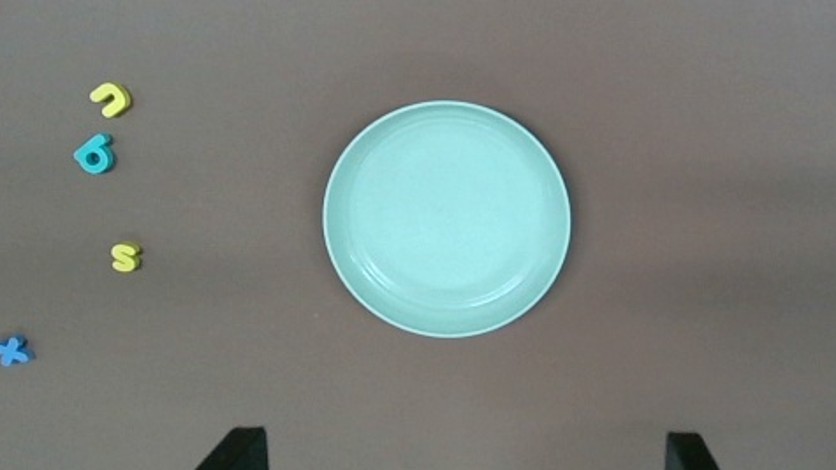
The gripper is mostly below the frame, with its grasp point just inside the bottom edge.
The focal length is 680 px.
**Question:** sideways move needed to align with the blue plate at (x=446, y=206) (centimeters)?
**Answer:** 4.5cm left

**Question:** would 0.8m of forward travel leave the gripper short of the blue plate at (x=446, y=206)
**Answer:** no

